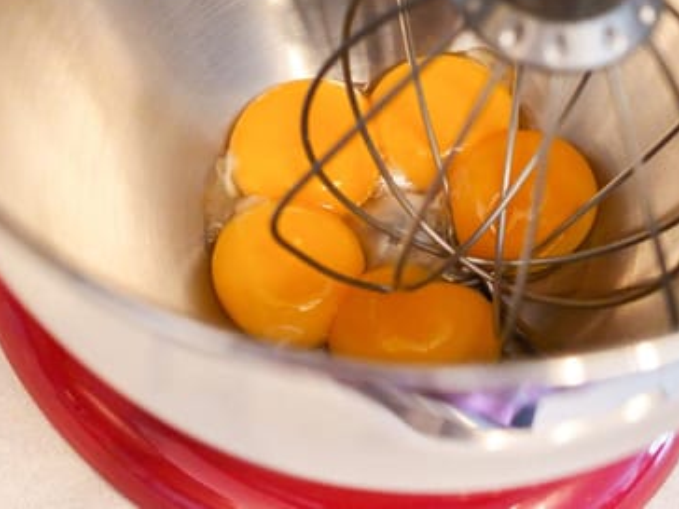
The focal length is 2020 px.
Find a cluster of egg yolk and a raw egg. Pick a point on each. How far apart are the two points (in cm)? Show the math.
Cluster of egg yolk: at (357, 178), depth ≈ 53.6 cm
Raw egg: at (415, 323), depth ≈ 48.9 cm
Offset in the image plane ≈ 3.7 cm
Depth offset = 53.6 − 48.9 = 4.7 cm
Straight-line distance = √(offset in the image plane² + depth offset²) = √(3.7² + 4.7²) = 6.0 cm
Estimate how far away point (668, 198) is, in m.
0.511
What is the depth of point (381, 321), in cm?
49.0
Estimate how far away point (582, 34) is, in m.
0.388
